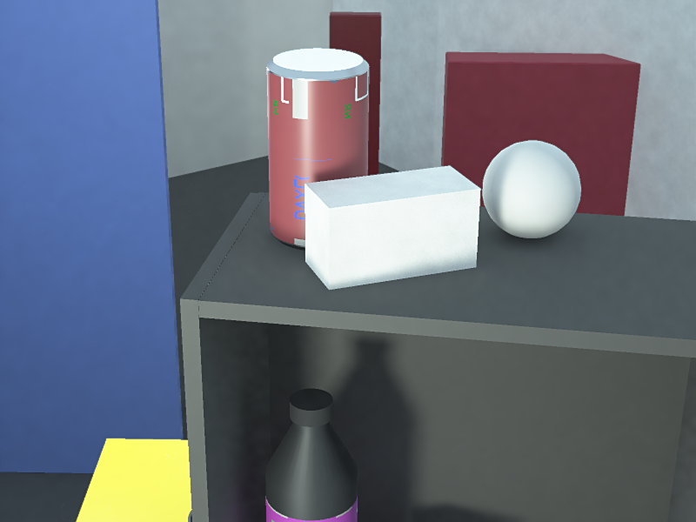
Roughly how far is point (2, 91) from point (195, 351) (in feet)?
6.88

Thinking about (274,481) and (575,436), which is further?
(575,436)

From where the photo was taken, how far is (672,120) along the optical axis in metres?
3.94

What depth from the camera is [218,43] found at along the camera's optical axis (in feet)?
16.52

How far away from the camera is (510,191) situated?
2.558ft

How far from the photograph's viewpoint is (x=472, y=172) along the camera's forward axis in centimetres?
415.3

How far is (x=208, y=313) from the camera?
72.5cm

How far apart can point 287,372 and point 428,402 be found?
11.4cm

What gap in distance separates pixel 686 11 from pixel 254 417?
3230mm

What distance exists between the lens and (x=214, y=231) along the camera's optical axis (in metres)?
4.57

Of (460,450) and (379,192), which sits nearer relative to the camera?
(379,192)

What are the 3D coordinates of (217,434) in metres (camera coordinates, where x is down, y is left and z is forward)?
(0.116, 0.087, 0.796)

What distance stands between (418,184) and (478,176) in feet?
11.28

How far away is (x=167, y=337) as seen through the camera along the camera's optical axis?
2919 millimetres

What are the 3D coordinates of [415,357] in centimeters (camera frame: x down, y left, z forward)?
(7.4, -5.2, 92.2)

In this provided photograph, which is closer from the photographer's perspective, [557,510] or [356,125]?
[356,125]

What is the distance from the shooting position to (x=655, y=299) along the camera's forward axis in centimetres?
72.9
